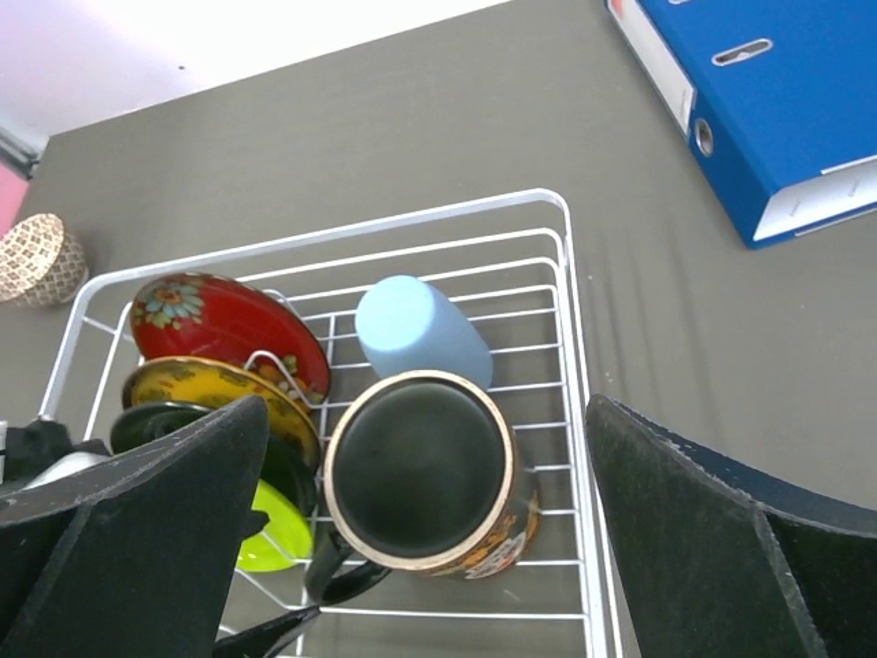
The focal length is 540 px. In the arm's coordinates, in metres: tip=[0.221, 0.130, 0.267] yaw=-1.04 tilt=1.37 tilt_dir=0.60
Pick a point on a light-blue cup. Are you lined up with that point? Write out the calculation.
Light-blue cup: pixel (418, 331)
Spot straight below the gripper: (513, 495)
Error right in the image ~ -0.049 m
Error up in the image ~ 0.097 m
Image right, in the arm's axes = (cos(yaw), sin(yaw)) = (cos(-1.04), sin(-1.04)) = (0.506, -0.862)
Image up, in the arm's axes = (-sin(yaw), cos(yaw)) = (0.862, 0.506)
Move = error right * image right + error up * image up = -0.049 * (0.506, -0.862) + 0.097 * (0.862, 0.506) = (0.059, 0.091) m
Goal = tip + move = (0.221, 0.130) + (0.059, 0.091) = (0.280, 0.221) m
Distance to move = sqrt(0.059**2 + 0.091**2) = 0.108 m
Lined up (within 0.02 m)? 0.108 >= 0.02, so no
